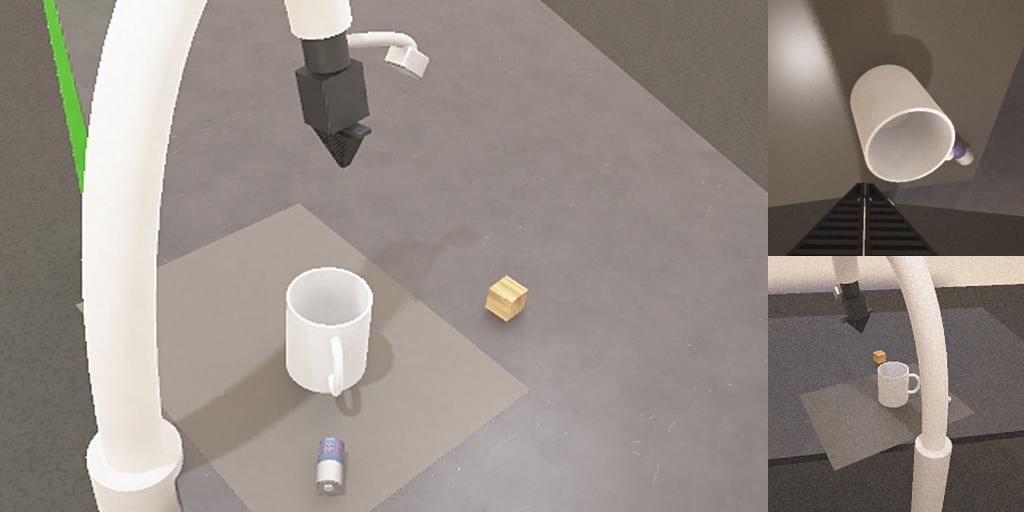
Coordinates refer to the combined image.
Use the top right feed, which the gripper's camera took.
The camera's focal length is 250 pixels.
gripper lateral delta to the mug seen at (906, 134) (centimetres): right 4.8
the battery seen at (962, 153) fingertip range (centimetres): 29.7
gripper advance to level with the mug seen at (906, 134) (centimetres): 17.9
